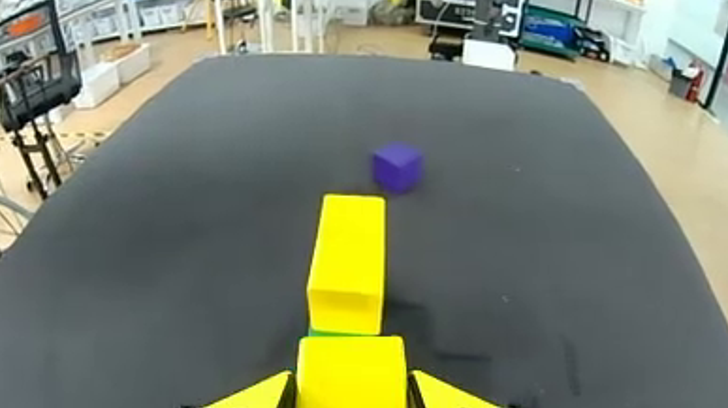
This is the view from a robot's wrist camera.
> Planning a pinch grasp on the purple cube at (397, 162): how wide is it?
approximately 43 millimetres
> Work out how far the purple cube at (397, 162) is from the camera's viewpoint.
approximately 332 millimetres
